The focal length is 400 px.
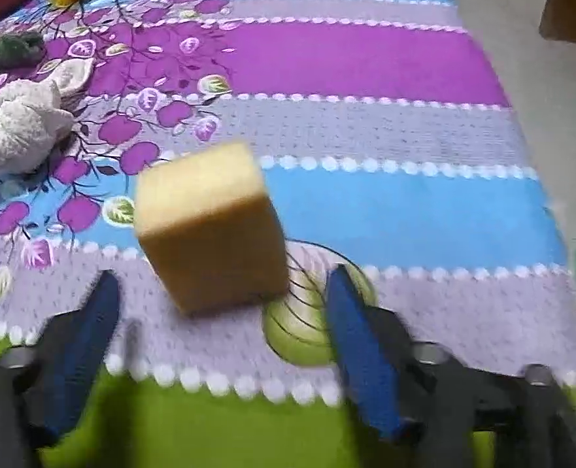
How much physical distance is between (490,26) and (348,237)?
187.4 centimetres

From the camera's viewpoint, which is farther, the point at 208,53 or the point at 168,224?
the point at 208,53

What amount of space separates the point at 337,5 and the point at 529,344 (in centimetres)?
23.3

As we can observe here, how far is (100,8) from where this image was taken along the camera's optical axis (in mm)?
260

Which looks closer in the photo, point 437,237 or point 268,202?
point 268,202

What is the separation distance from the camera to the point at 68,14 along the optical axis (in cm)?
26.0

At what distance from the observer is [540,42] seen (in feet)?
4.722

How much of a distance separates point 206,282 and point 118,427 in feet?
0.189

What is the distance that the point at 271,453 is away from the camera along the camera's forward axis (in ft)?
0.360

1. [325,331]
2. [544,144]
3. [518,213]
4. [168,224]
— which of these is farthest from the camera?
[544,144]

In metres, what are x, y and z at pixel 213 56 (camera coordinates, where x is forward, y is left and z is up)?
(0.211, 0.041, 0.101)

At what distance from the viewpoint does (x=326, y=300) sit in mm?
128

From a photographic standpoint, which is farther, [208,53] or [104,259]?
[208,53]

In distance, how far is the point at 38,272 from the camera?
0.140 meters

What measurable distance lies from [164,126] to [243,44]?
0.255 feet

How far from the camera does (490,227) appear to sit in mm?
149

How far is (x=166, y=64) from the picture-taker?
0.688 ft

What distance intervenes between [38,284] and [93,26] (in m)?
0.209

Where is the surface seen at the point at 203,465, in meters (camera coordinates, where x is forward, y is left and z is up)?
(0.107, 0.023, -0.072)

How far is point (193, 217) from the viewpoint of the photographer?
0.105 meters

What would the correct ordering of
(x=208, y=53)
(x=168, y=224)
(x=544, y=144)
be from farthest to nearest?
(x=544, y=144) > (x=208, y=53) > (x=168, y=224)

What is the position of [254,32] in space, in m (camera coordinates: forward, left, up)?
(0.224, 0.018, 0.123)

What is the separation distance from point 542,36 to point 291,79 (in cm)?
195.1
